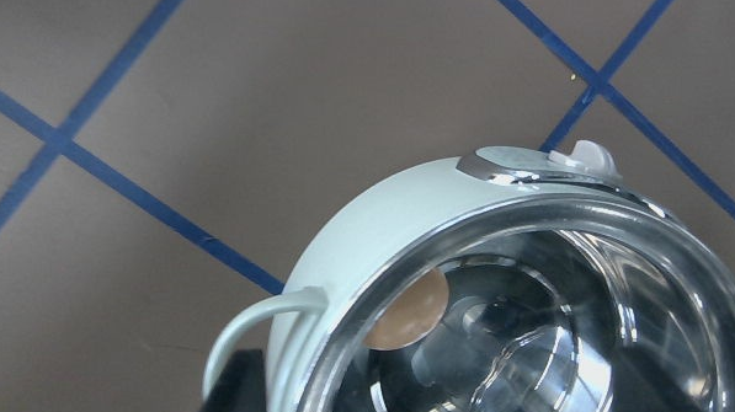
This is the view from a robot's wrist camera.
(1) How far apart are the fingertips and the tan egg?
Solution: 15.2 centimetres
